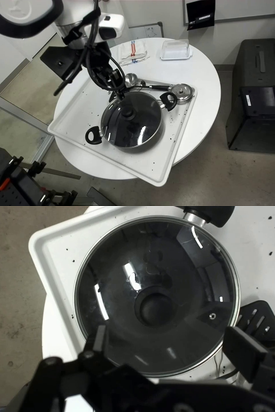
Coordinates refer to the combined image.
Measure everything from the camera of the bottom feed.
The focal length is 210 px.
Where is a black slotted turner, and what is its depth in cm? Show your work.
Location: (257, 320)
Edges: (246, 305), (267, 340)
Size in the image = sqrt((267 - 246)**2 + (340 - 305)**2) = 41 px
Real size ~ 7.8 cm
Distance from the camera = focal length * real size / size in the image = 210 * 7.8 / 41 = 40.0 cm
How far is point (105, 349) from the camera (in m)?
0.127
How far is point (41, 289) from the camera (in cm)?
132.0
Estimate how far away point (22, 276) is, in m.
1.308
